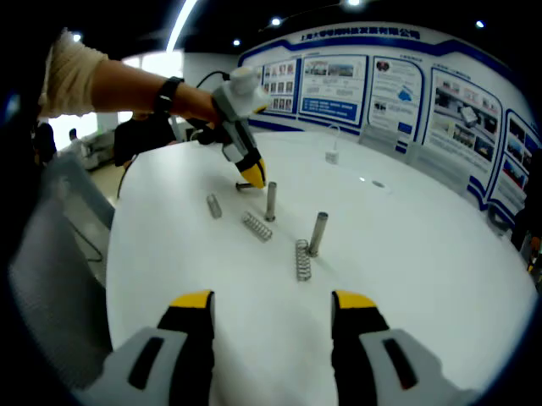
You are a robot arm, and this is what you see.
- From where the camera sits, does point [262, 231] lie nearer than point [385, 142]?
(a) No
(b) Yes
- (b) Yes
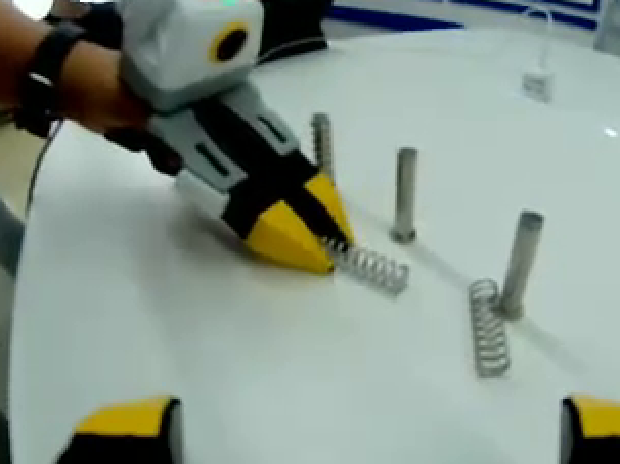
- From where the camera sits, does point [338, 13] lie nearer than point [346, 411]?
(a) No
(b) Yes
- (a) No
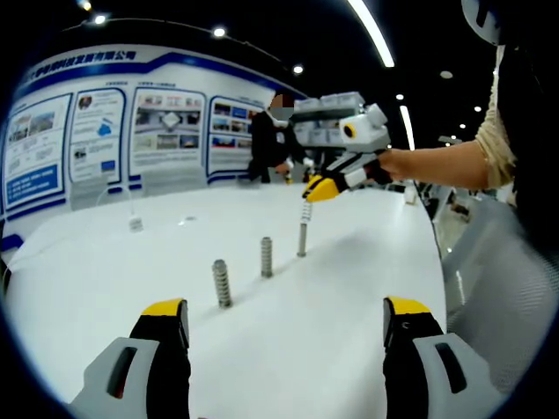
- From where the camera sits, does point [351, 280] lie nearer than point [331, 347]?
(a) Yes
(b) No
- (b) No
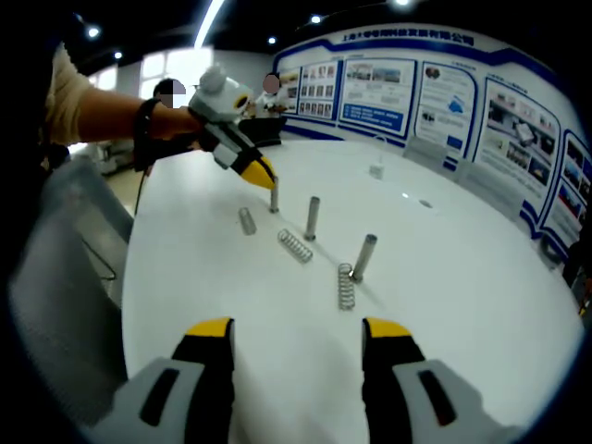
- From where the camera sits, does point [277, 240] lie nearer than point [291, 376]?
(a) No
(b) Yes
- (a) No
